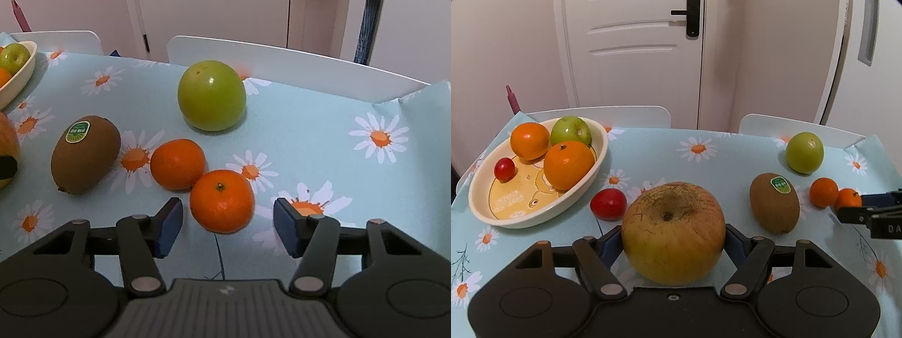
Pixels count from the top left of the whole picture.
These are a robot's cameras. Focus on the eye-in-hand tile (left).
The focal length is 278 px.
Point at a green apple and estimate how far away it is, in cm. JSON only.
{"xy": [211, 96], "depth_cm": 19.4}
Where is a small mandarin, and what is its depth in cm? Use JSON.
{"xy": [222, 201], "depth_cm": 14.9}
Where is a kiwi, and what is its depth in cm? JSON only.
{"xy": [85, 153], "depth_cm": 17.2}
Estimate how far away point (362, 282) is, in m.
0.053
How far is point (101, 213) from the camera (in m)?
0.175
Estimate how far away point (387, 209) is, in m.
0.162
